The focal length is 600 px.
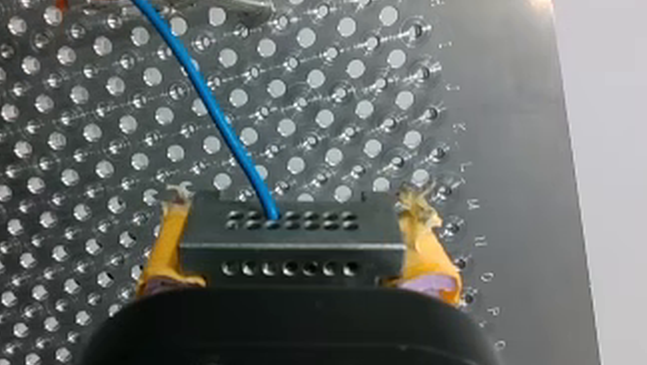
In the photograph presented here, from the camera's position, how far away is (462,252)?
34.8cm

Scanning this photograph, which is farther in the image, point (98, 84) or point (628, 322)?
point (628, 322)

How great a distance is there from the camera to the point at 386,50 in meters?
0.324

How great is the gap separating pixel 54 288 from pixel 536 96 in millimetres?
302

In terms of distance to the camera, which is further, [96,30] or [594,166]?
[594,166]

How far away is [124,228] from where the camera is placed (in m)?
0.353

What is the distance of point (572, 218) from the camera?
34.2 centimetres

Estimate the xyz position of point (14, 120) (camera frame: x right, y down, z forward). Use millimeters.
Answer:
(-178, -36, 341)

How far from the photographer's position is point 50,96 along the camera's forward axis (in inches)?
13.24

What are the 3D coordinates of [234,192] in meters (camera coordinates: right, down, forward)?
(-0.051, 0.006, 0.344)

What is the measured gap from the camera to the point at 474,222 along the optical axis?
343mm

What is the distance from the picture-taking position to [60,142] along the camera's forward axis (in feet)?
1.123

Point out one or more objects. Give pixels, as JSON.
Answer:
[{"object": "black connector", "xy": [288, 234]}, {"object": "blue cable", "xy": [204, 94]}]

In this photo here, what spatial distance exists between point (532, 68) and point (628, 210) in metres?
0.110

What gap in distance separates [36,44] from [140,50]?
5.9cm

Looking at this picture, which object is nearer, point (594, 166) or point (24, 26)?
point (24, 26)

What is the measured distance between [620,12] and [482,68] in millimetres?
84

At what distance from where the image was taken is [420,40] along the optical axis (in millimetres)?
322
